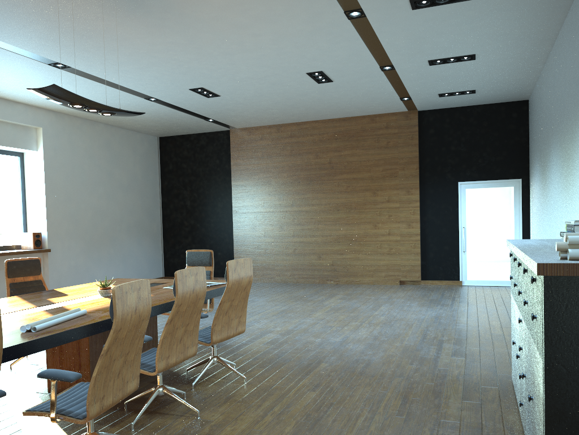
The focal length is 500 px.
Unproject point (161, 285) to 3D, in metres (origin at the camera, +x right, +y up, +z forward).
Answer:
(-1.37, -0.48, 5.37)

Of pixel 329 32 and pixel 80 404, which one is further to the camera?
pixel 329 32

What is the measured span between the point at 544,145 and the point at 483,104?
2.73 metres

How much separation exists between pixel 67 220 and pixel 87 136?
1.88 m

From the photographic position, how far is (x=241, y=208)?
12.1m

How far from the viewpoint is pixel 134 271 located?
1200 centimetres

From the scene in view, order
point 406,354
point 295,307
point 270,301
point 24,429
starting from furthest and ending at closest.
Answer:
point 270,301
point 295,307
point 406,354
point 24,429

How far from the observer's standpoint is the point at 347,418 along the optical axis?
12.0ft

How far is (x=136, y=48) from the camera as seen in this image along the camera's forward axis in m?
6.42

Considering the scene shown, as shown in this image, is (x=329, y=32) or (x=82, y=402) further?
(x=329, y=32)

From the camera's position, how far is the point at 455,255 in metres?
10.5

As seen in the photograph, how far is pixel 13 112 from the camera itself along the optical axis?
29.2 feet

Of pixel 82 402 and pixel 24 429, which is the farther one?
pixel 24 429

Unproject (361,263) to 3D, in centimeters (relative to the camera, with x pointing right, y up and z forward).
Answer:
(159, -50, 1114)

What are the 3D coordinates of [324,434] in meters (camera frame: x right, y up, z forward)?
(0.24, -1.31, 3.40)

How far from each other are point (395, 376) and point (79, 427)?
2.68 m

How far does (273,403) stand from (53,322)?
1763 millimetres

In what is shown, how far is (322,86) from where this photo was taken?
853 centimetres

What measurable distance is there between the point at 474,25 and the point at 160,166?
29.3ft

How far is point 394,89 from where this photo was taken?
29.0 ft

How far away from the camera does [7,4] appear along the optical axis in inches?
200

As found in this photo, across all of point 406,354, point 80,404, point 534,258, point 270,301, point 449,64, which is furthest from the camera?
point 270,301

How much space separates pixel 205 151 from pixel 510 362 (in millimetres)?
9323
